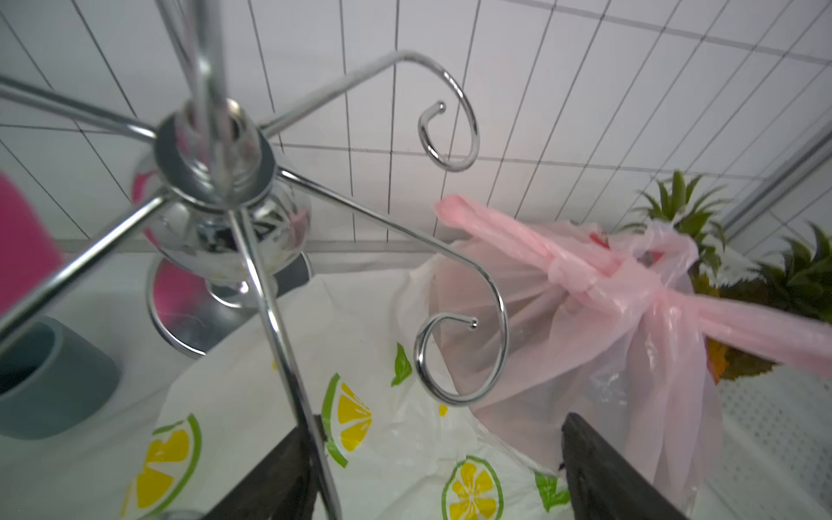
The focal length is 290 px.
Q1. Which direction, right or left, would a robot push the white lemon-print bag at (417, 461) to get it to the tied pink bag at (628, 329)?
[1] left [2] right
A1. 2

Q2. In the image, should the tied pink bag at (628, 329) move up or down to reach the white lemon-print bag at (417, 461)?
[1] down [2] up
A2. 1

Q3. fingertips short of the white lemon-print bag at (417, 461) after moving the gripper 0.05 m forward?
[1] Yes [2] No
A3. 1

